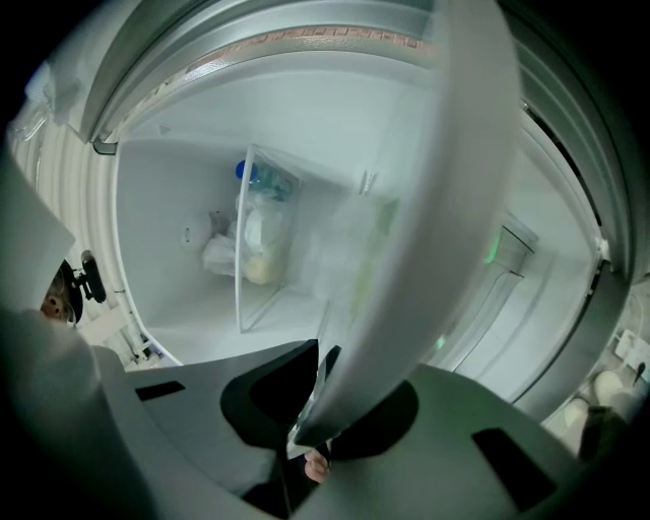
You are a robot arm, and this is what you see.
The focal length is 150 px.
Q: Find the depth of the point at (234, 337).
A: Approximately 0.320 meters.
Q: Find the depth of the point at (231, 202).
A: Approximately 0.412 meters.
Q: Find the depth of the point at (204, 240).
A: Approximately 0.359 meters.
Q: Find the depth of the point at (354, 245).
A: Approximately 0.490 meters.
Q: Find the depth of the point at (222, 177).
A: Approximately 0.349 meters.
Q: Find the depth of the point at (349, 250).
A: Approximately 0.499 meters.
